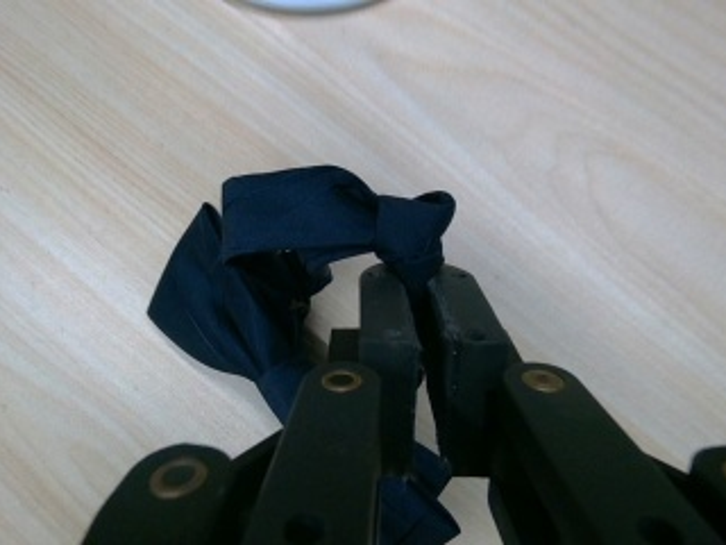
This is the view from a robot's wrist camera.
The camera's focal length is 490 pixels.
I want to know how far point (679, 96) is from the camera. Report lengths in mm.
about 185 mm
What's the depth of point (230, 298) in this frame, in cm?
about 15.7 cm
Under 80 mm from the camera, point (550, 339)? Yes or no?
no
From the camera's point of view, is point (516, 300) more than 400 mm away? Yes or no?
no
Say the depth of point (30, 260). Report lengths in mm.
about 179 mm
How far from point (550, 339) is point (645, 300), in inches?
about 1.5 in
